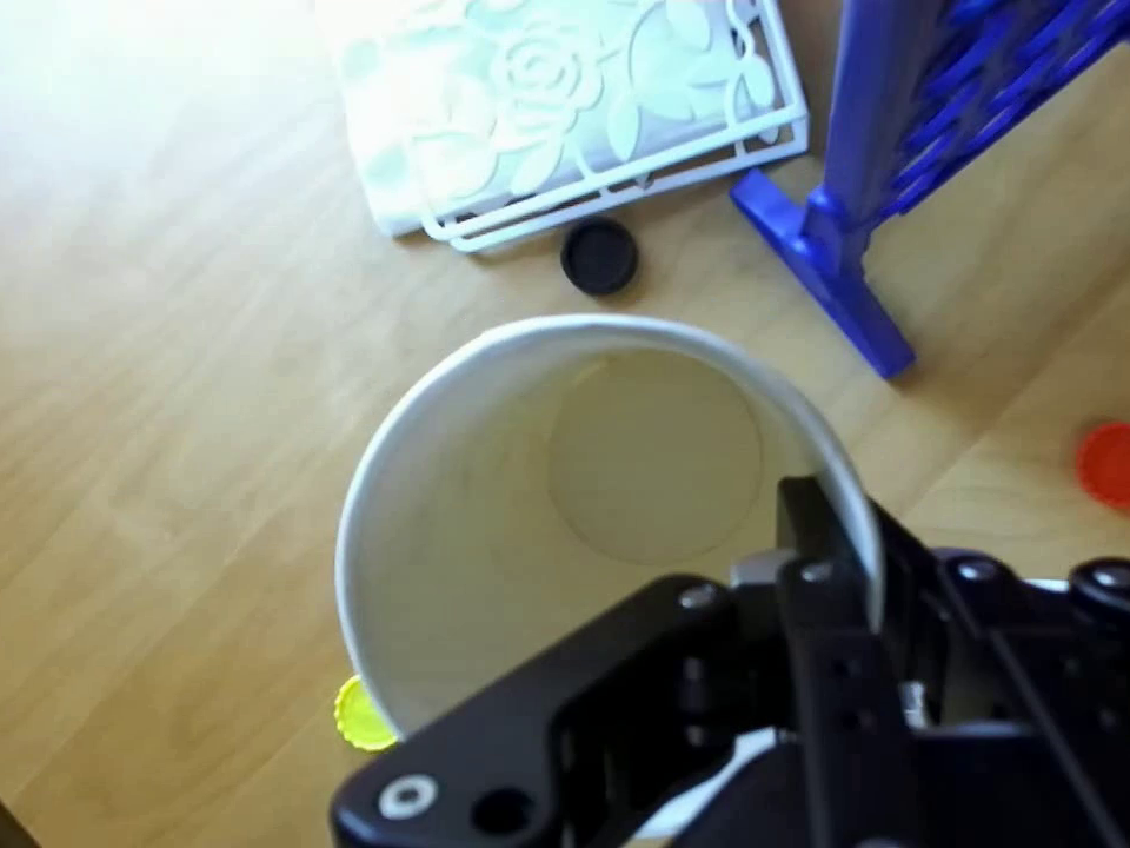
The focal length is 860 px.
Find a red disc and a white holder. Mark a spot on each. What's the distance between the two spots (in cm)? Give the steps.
Red disc: pixel (1121, 457), depth ≈ 33.0 cm
White holder: pixel (545, 110), depth ≈ 32.4 cm
Gap in the image plane ≈ 25.5 cm
Depth gap = 33.0 - 32.4 = 0.6 cm
Distance = √(gap in the image plane² + depth gap²) = √(25.5² + 0.6²) = 25.5 cm
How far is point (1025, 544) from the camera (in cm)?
33.6
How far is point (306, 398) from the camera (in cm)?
37.7
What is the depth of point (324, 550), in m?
0.373
